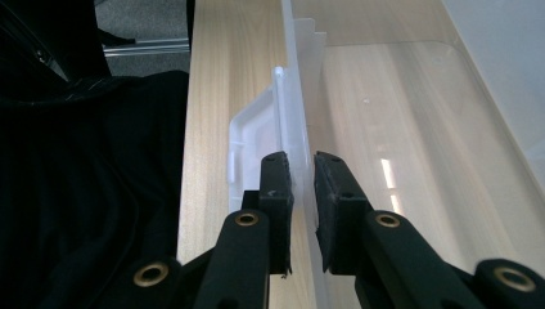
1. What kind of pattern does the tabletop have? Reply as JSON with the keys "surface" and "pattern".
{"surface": "tabletop", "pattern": "light wood grain"}
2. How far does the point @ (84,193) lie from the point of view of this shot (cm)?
26.9 cm
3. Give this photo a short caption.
Gripper at a clear container's edge
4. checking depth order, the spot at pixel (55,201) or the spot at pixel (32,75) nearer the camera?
The spot at pixel (55,201)
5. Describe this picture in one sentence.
A black two-fingered gripper straddles the upright edge of a clear plastic container on a light wooden surface, with dark fabric and grey carpet visible on the left.
